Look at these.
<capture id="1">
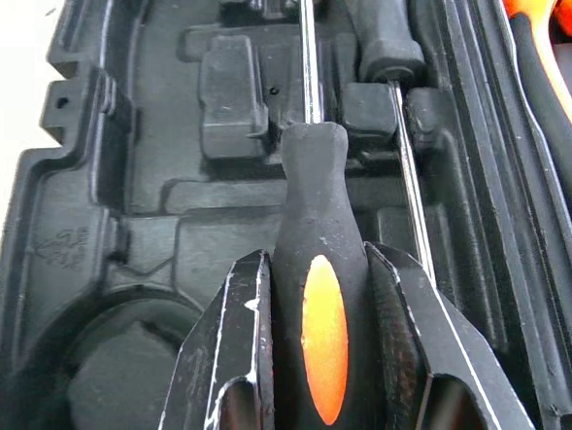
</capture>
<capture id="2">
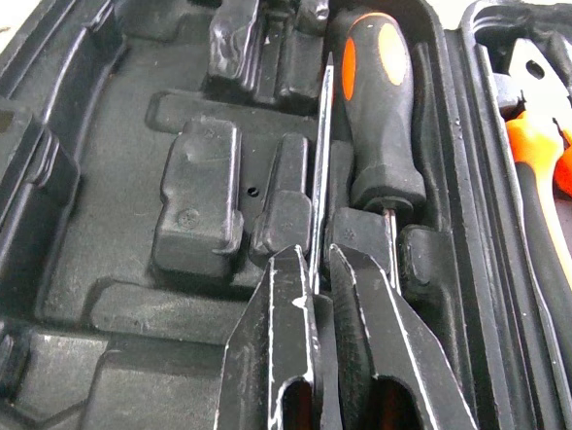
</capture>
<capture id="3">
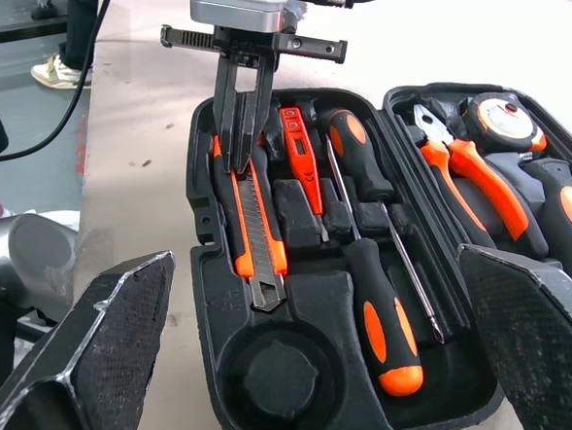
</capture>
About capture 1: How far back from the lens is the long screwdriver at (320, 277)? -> 73 mm
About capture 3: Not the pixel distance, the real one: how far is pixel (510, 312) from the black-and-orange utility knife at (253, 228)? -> 160 mm
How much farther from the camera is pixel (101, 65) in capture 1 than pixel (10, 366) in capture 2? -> 53 mm
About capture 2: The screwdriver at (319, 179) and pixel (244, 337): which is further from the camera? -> the screwdriver at (319, 179)
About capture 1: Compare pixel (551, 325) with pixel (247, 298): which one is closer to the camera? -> pixel (247, 298)
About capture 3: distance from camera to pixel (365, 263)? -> 213 mm
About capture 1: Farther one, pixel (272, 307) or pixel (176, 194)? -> pixel (176, 194)
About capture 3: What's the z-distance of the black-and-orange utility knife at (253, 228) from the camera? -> 223 mm
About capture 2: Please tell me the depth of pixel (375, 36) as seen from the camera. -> 140 mm
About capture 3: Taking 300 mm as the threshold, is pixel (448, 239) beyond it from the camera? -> no
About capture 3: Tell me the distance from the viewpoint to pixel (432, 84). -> 307 mm
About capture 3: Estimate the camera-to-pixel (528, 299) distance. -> 71 mm
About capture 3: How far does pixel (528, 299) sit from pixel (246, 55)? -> 201 mm
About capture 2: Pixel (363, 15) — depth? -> 151 mm
